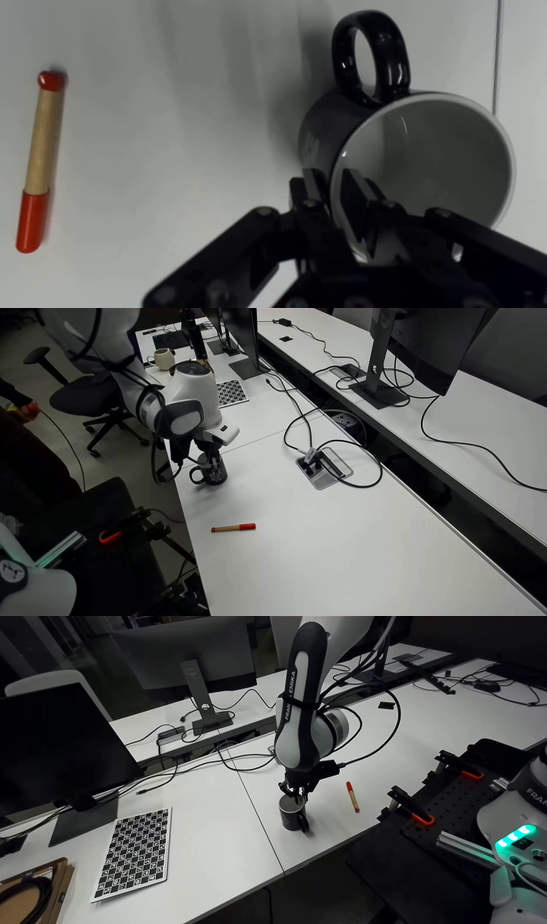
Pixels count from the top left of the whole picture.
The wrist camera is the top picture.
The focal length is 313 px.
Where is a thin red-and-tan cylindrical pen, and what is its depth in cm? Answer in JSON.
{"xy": [41, 154], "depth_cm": 21.9}
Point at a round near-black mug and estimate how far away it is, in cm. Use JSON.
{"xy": [410, 145], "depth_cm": 22.1}
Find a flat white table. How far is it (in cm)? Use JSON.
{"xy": [149, 218], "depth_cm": 24.6}
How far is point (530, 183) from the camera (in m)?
0.259
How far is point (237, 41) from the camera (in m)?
0.218
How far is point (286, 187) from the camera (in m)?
0.247
